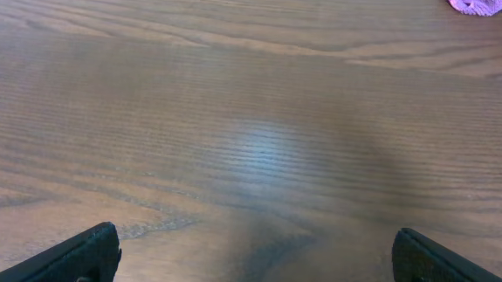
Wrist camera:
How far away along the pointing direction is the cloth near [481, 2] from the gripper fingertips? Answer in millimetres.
Around 302 millimetres

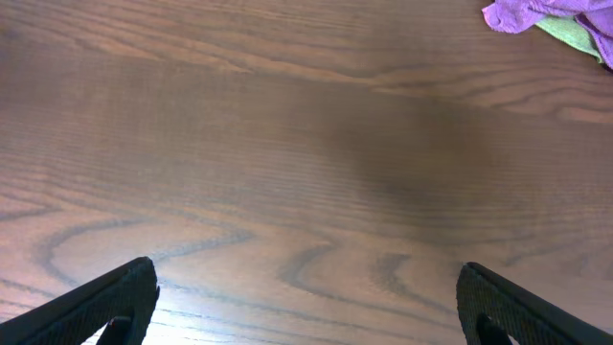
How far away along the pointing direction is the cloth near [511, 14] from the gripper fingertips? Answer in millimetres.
Around 355 millimetres

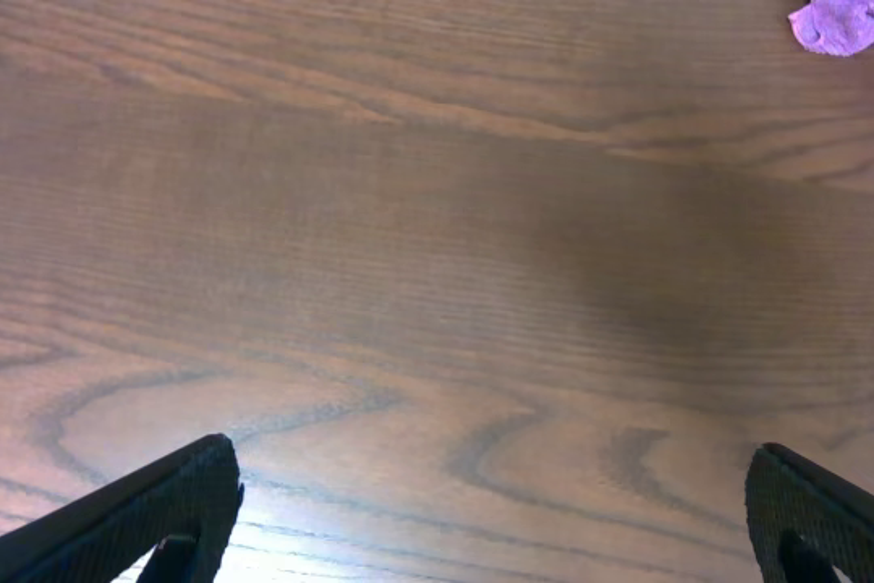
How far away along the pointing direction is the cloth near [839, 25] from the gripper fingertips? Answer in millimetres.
Around 355 millimetres

